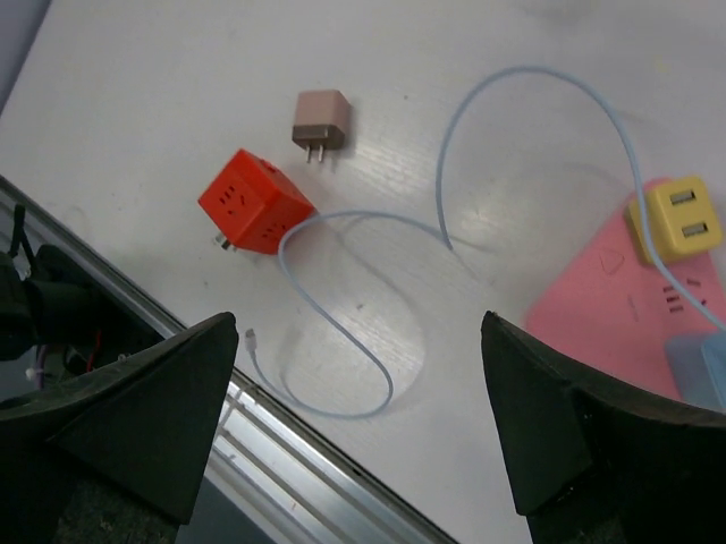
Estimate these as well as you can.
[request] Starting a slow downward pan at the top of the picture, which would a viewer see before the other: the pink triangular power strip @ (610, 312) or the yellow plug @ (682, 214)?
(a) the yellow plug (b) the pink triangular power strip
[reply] a
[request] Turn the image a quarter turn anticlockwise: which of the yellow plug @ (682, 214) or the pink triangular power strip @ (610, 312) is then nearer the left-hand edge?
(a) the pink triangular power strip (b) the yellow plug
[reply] b
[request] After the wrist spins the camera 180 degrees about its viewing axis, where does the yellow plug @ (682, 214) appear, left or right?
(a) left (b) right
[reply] a
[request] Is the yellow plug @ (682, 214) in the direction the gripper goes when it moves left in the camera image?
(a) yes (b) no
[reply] b
